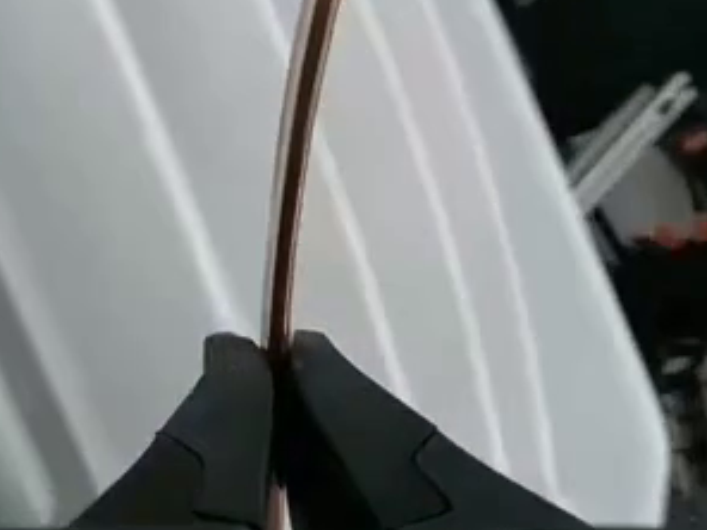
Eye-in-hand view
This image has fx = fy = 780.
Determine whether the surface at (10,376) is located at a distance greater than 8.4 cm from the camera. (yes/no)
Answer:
yes
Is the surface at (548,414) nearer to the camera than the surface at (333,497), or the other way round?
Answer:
the surface at (333,497)
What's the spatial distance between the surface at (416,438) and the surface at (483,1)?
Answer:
28.7 cm
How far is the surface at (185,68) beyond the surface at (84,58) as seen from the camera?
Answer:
5.9 cm
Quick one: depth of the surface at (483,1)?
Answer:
33.1 cm
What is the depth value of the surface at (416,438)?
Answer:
7.6 cm
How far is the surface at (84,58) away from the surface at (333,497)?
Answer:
9.0 cm
